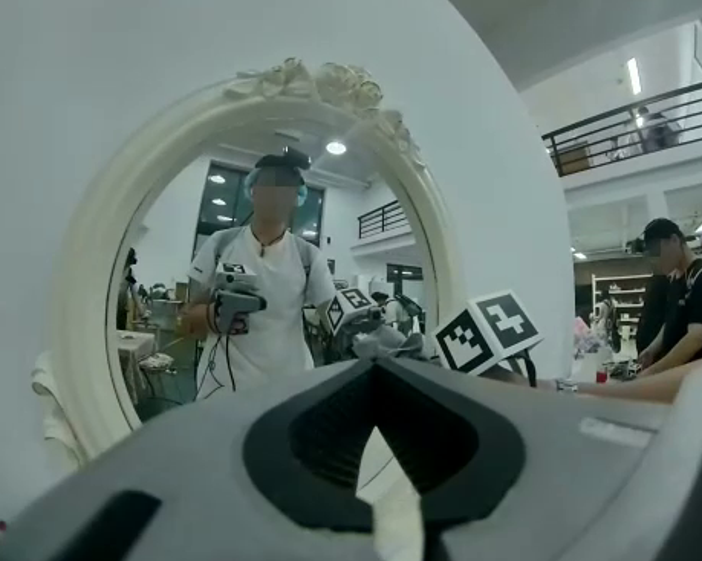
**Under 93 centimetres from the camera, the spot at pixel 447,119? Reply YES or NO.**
YES

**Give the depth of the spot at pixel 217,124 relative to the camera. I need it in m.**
about 0.204 metres

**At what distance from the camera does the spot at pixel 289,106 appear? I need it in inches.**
about 9.4 inches

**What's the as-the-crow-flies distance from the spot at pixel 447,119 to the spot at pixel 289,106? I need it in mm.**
about 350 millimetres

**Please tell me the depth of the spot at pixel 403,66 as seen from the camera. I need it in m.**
about 0.336 metres

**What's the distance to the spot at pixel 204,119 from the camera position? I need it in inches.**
about 7.4 inches

